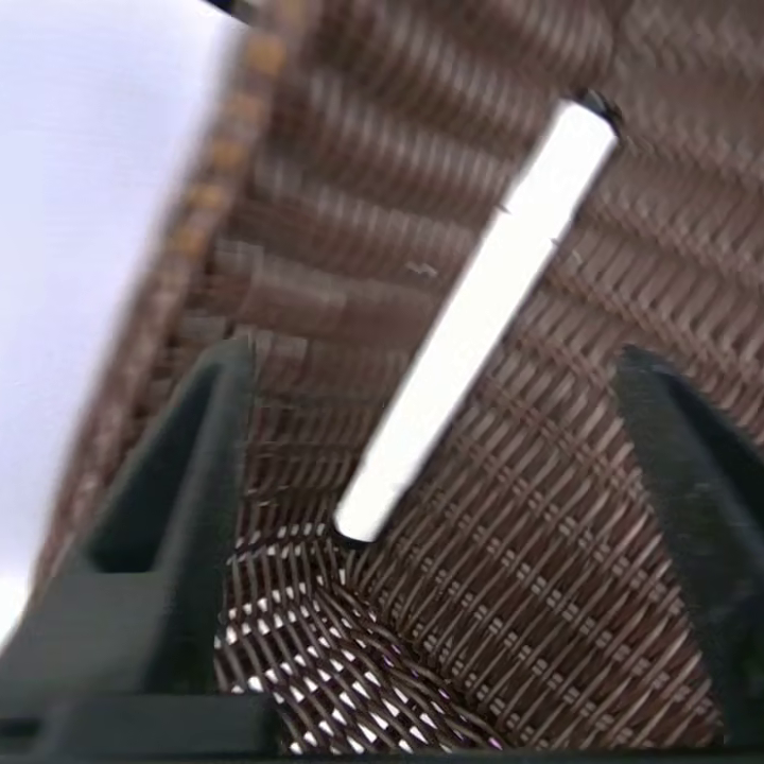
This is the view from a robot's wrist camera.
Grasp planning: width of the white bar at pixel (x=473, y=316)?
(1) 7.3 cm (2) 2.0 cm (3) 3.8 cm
(2) 2.0 cm

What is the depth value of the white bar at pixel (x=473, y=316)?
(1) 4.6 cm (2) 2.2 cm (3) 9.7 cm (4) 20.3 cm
(4) 20.3 cm

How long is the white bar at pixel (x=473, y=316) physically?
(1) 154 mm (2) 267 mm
(1) 154 mm

